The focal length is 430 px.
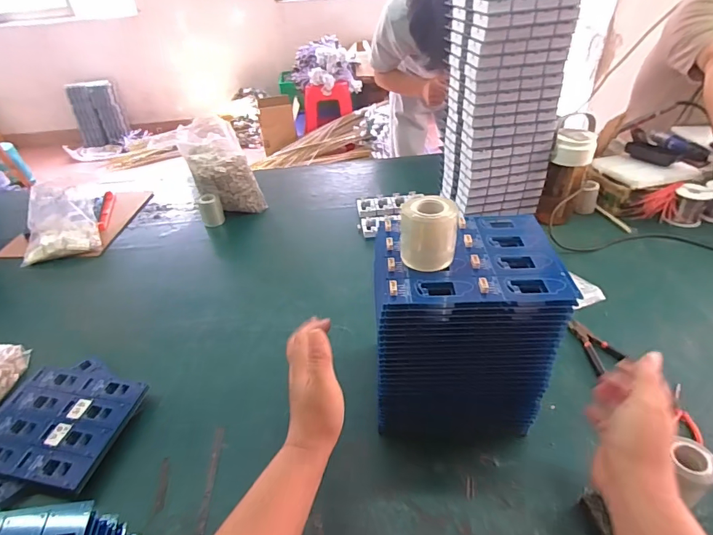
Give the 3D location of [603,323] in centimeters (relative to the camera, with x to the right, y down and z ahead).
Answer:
(39.8, 9.2, 70.9)

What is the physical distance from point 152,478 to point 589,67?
2.664 metres

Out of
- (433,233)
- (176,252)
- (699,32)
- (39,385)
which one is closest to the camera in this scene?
(433,233)

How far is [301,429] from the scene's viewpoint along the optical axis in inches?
15.92

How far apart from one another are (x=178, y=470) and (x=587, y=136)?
913 mm

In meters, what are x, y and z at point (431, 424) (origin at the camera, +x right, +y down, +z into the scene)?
(0.095, 0.202, 0.545)

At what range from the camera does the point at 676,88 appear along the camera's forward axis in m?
1.208

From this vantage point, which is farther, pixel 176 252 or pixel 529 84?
pixel 176 252

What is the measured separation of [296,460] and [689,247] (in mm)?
860

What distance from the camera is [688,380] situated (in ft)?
1.989

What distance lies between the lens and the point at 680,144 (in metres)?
1.150

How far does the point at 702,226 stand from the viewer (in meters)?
0.896

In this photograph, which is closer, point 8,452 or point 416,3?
point 8,452

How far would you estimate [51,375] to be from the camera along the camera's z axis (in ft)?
2.083

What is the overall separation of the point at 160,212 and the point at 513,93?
862 millimetres

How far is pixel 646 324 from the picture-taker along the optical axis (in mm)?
705

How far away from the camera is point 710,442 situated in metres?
0.538

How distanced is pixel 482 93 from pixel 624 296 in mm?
431

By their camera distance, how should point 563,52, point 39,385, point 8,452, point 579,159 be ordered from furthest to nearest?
point 579,159, point 563,52, point 39,385, point 8,452

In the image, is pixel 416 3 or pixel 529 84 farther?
pixel 416 3

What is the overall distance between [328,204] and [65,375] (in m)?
0.665

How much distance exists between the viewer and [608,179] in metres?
0.950

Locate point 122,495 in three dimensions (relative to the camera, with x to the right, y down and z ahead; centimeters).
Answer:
(-28.3, 27.6, 49.1)
